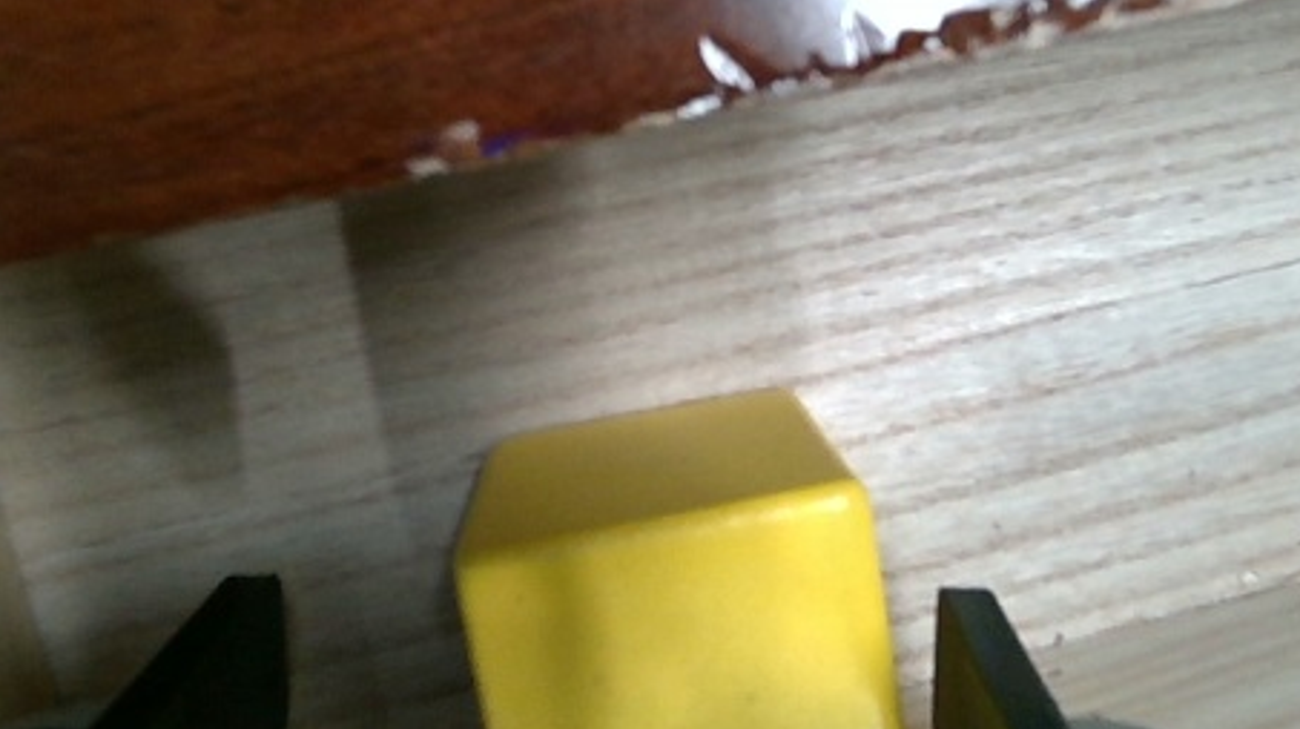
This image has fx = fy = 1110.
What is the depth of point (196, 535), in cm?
17.2
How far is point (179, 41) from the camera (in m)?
0.083
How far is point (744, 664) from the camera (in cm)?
13.5
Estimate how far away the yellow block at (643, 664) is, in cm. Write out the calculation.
Physical span ≈ 5.0 cm
Edge pixels: (480, 694), (884, 620)
Apparent span = √((884 − 480)² + (694 − 620)²) = 411 px
Depth = focal length × physical span / apparent span = 1110 × 5.0 / 411 = 13.5 cm
